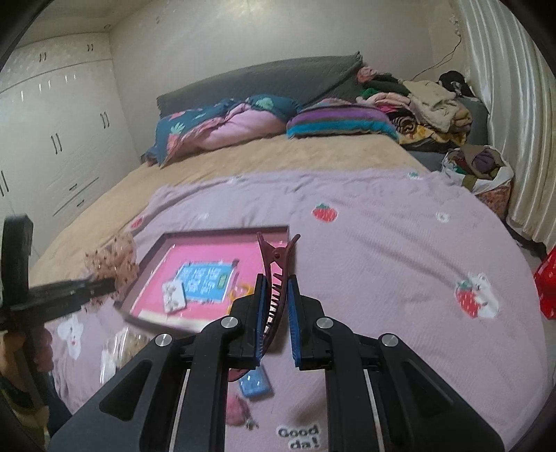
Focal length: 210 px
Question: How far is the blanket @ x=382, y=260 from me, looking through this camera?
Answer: ~32.4 centimetres

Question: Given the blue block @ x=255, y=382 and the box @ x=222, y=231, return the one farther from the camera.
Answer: the box

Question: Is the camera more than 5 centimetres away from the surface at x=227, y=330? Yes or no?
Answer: yes

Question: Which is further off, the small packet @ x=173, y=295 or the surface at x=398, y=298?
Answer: the small packet @ x=173, y=295

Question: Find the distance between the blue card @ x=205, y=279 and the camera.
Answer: ~36.6 centimetres

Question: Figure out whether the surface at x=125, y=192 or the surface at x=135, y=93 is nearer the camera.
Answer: the surface at x=125, y=192

